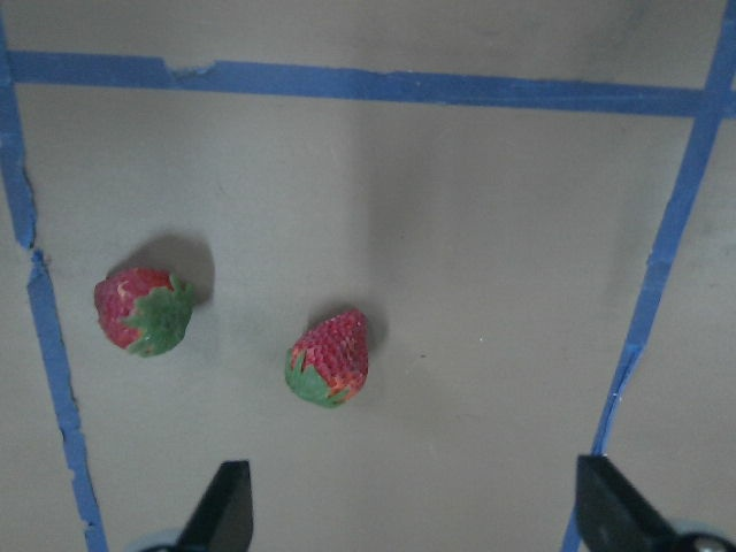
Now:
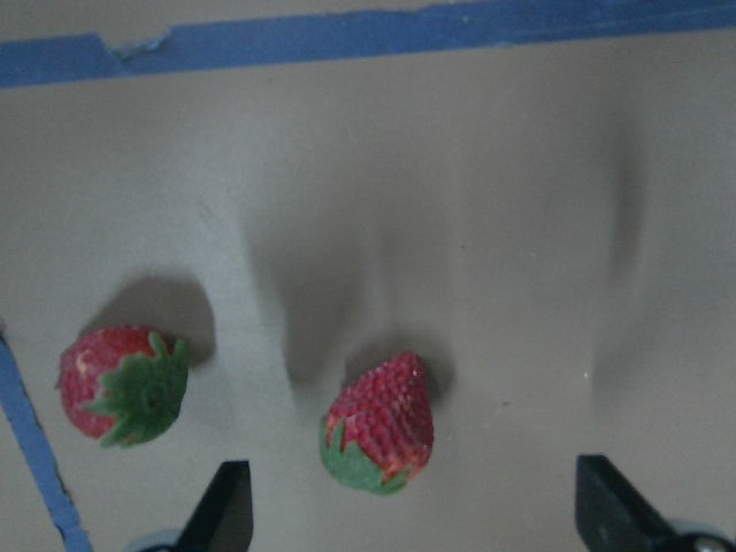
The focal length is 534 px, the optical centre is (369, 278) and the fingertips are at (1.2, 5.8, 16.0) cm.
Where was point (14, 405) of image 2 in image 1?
[45, 324]
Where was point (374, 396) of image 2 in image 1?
[328, 336]
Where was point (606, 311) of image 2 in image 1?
[500, 295]
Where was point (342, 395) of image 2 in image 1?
[305, 334]
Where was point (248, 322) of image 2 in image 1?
[240, 276]
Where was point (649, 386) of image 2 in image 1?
[526, 352]
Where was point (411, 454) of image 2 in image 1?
[351, 378]
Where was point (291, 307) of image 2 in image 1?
[273, 269]
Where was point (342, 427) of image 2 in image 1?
[303, 355]
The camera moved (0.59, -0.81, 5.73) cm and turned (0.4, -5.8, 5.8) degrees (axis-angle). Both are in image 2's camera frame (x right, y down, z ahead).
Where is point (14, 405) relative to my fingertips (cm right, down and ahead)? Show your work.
In image 1: (45, 324)
Lens distortion: small
Without the rotation = (45, 324) rotated by (-0.4, 5.8, -5.8) degrees = (121, 353)
Disparity in x = 121 - 14 = 107 px
Pixels from centre = 121 - 369 = -248 px
Depth = (focal length * move right - pixels from centre * move ahead) / disparity = (534 * 0.59 - (-248) * 5.73) / 107 = (315.06 - (-1421.04)) / 107 = 1736.1 / 107 = 16.2 cm
Right of the camera = (x - centre x) * depth / focal length = (14 - 369) * 16.2 / 534 = -10.8 cm
Down from the camera = (y - centre y) * depth / focal length = (405 - 278) * 16.2 / 534 = 3.9 cm
From the fingertips = (right, down, depth) - fingertips = (-10.8, 3.9, 16.2) - (1.2, 5.8, 16.0) = (-12.0, -1.9, 0.2) cm
Between the fingers? no
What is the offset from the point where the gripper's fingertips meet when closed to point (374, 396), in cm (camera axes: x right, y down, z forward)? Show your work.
In image 1: (328, 336)
Lens distortion: small
Without the rotation = (328, 336) rotated by (-0.4, 5.8, -5.8) degrees = (388, 341)
Disparity in y = 341 - 396 = -55 px
Pixels from centre = 341 - 278 = 63 px
Depth = (focal length * move down - pixels from centre * move ahead) / disparity = (534 * (-0.81) - 63 * 5.73) / (-55) = (-432.54 - 360.99) / (-55) = -793.53 / (-55) = 14.4 cm
Right of the camera = (x - centre x) * depth / focal length = (374 - 369) * 14.4 / 534 = 0.1 cm
Down from the camera = (y - centre y) * depth / focal length = (396 - 278) * 14.4 / 534 = 3.2 cm
From the fingertips = (right, down, depth) - fingertips = (0.1, 3.2, 14.4) - (1.2, 5.8, 16.0) = (-1.1, -2.6, -1.6) cm
Between the fingers? no
